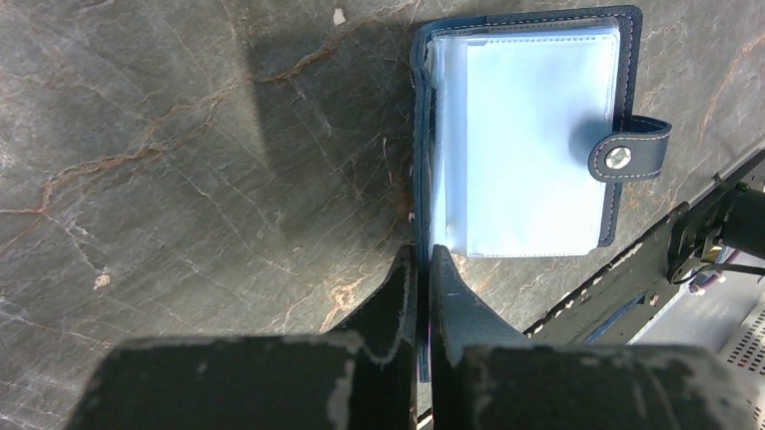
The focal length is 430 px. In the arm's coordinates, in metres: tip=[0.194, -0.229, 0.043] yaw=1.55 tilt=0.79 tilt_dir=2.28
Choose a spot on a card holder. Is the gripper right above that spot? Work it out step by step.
Card holder: pixel (533, 142)
Where the gripper would land: (371, 217)
Offset right in the image ≈ 0.051 m
Offset up in the image ≈ 0.031 m
Image right, in the arm's axes = (cos(yaw), sin(yaw)) = (cos(1.55), sin(1.55)) = (0.021, 1.000)
Image up, in the arm's axes = (-sin(yaw), cos(yaw)) = (-1.000, 0.021)
Move = offset right × image right + offset up × image up = 0.051 × (0.021, 1.000) + 0.031 × (-1.000, 0.021) = (-0.030, 0.052) m
Goal = tip + move = (0.194, -0.229) + (-0.030, 0.052) = (0.164, -0.177) m
Length of the move = √((-0.030)² + 0.052²) = 0.060 m
Lined up (within 0.02 m)? 0.060 ≥ 0.02, so no
